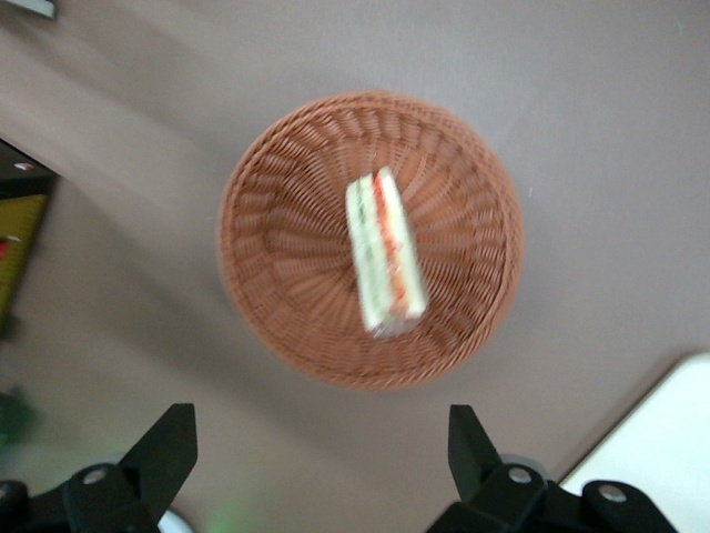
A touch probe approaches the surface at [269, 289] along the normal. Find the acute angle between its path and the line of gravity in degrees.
51
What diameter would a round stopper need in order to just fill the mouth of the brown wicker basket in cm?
27
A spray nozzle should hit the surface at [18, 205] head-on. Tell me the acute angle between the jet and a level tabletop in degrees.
1
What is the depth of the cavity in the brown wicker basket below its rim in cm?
5
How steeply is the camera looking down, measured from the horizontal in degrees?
72
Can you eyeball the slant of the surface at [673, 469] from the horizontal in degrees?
0
